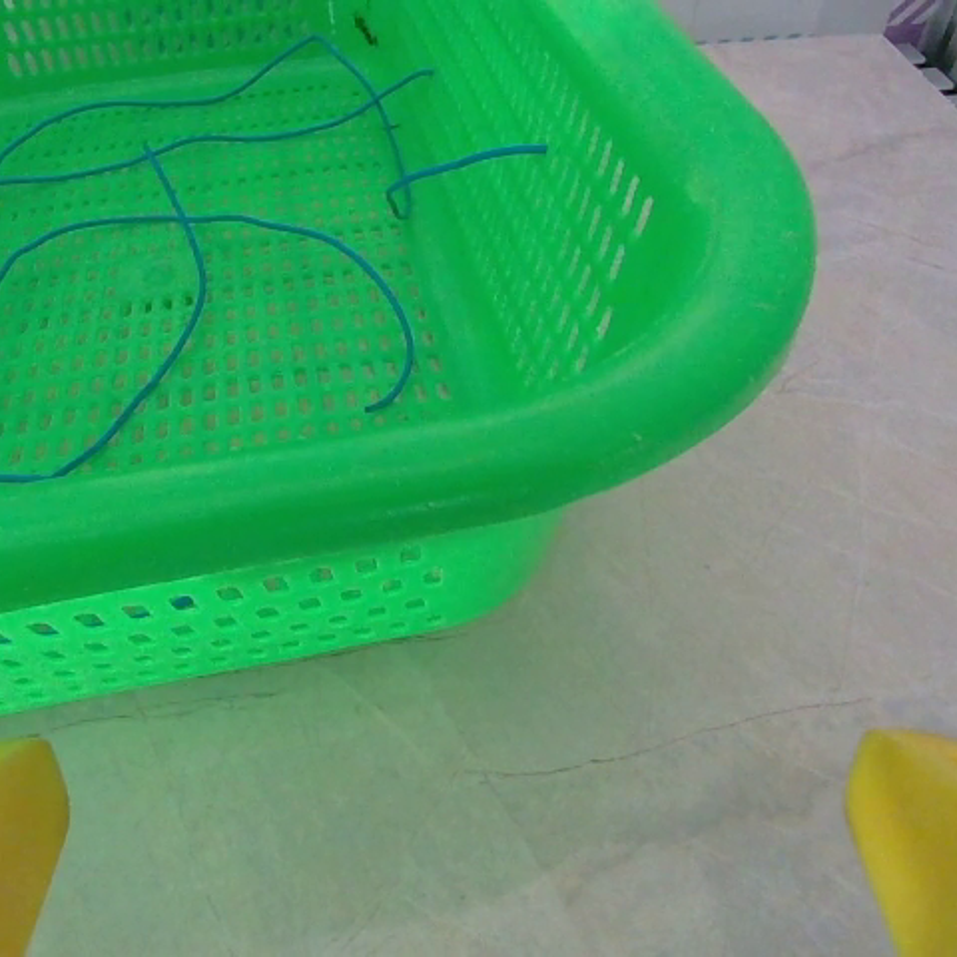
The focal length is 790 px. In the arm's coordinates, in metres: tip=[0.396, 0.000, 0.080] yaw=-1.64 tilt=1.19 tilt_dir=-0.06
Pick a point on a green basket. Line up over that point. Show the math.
Green basket: at (603, 290)
Spot straight below the gripper: (463, 916)
Gap right in the picture: about 0.031 m
Gap up in the picture: about 0.099 m
Picture right, in the arm's axes = (cos(yaw), sin(yaw)) = (cos(-1.64), sin(-1.64)) = (-0.069, -0.998)
Picture up, in the arm's axes = (-sin(yaw), cos(yaw)) = (0.998, -0.069)
Move = gap right * picture right + gap up * picture up = 0.031 * (-0.069, -0.998) + 0.099 * (0.998, -0.069) = (0.097, -0.038) m
Target = tip + move = (0.396, 0.000) + (0.097, -0.038) = (0.493, -0.038) m
Length of the move = sqrt(0.097^2 + (-0.038)^2) = 0.104 m
Lined up before the move (within 0.02 m)? 0.104 >= 0.02, so no
